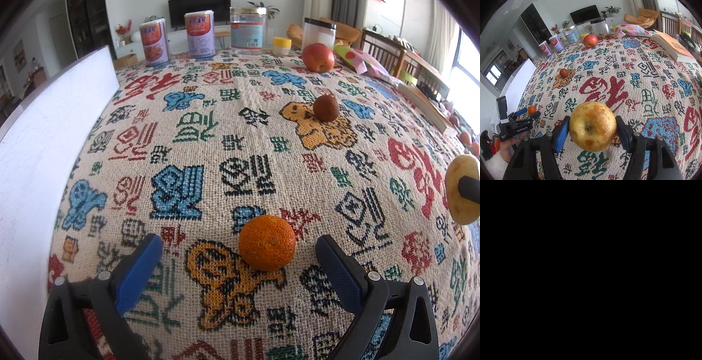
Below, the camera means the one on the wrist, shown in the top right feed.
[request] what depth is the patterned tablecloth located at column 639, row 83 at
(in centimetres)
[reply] 17.8cm
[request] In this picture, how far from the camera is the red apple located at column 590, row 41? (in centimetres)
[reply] 31.4cm
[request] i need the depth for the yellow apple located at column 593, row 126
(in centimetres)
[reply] 8.6cm
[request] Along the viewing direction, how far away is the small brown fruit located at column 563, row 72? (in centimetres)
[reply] 26.4cm
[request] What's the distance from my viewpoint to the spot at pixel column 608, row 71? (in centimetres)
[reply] 23.1cm
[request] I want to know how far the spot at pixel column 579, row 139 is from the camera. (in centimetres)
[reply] 8.4cm
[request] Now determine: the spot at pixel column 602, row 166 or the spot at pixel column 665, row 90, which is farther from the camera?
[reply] the spot at pixel column 665, row 90
